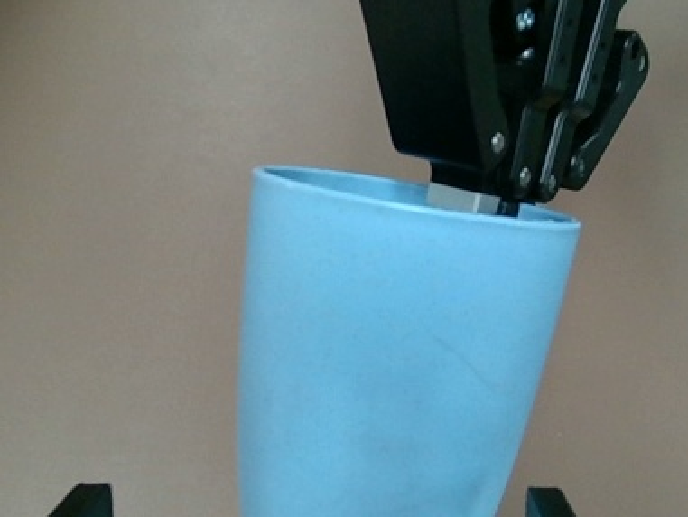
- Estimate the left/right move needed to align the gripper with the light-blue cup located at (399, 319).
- Best guess: 0.019 m right.
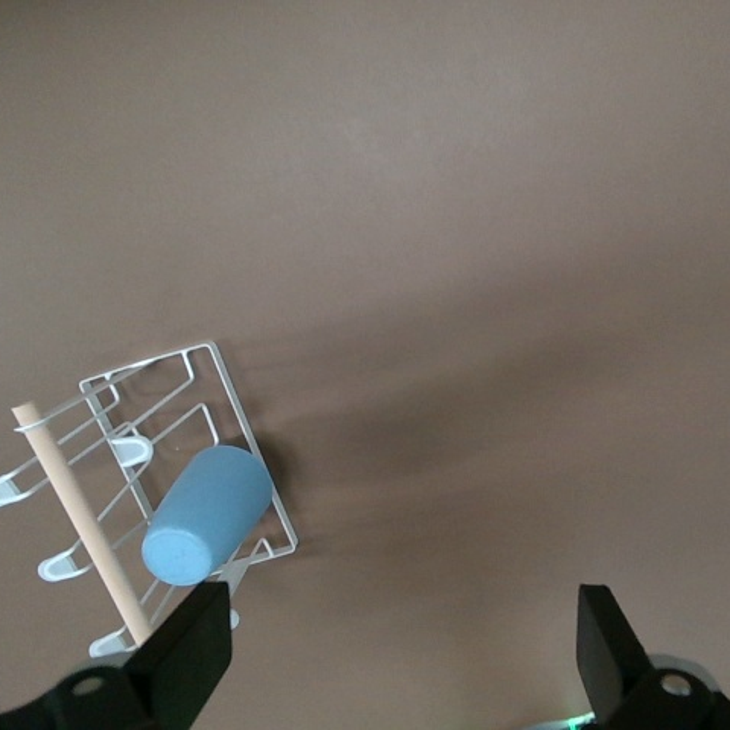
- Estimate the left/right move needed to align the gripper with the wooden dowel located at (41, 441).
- Best guess: 0.256 m left.
